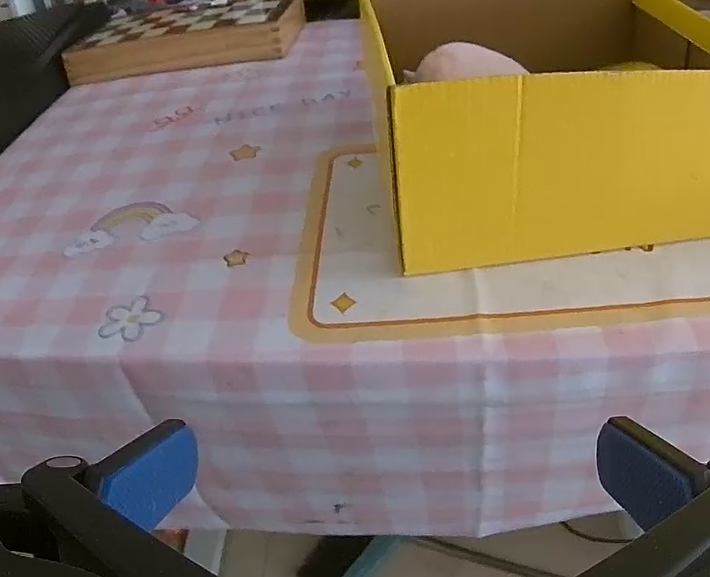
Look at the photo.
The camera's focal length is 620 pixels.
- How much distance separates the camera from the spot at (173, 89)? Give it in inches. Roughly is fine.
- 25 inches
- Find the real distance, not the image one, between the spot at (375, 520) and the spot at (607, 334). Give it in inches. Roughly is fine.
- 8 inches
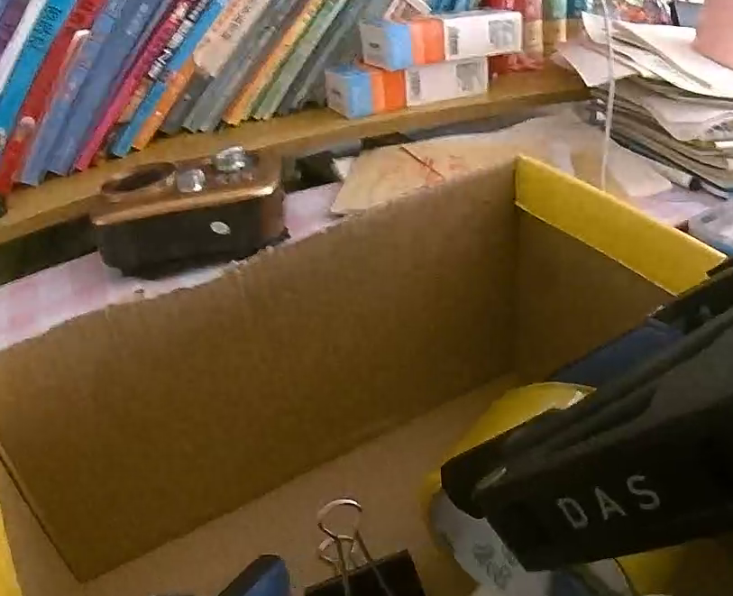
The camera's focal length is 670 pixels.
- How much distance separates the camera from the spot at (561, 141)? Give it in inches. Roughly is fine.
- 23 inches
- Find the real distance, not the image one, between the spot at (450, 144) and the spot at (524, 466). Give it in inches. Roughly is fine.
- 20 inches
